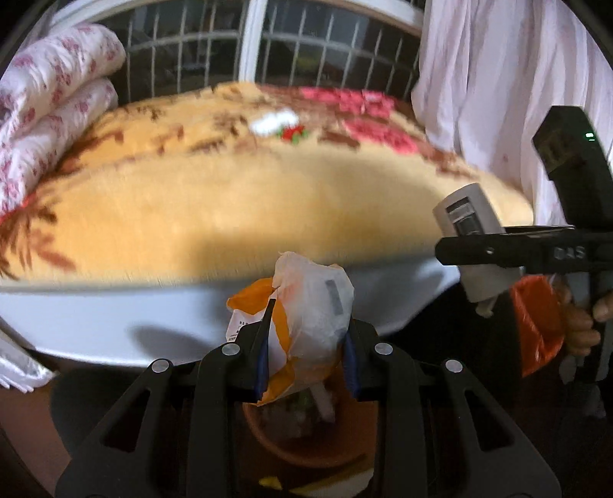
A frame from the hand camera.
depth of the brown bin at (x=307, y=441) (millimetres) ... 385
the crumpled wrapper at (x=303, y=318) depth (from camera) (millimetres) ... 94
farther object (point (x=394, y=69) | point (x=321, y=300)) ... point (x=394, y=69)
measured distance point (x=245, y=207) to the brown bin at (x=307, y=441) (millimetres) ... 489
